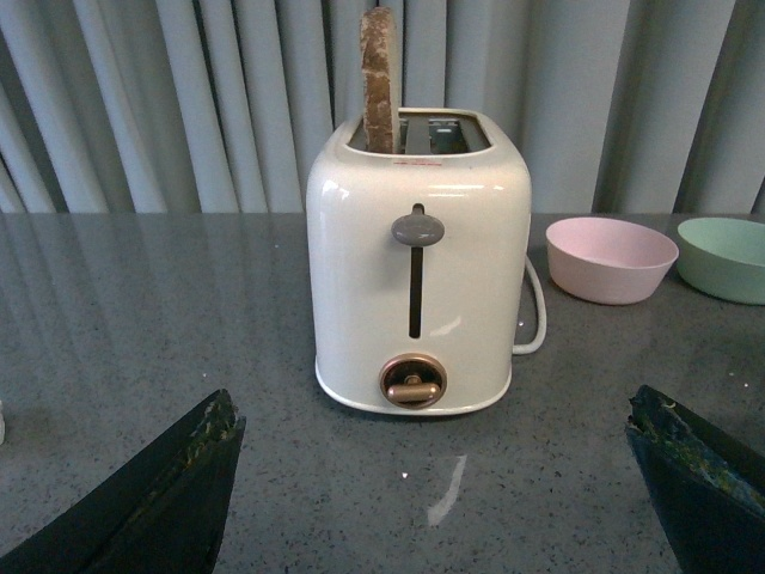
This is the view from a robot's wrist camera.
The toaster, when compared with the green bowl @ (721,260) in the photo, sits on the left.
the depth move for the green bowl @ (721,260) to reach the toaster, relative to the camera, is closer
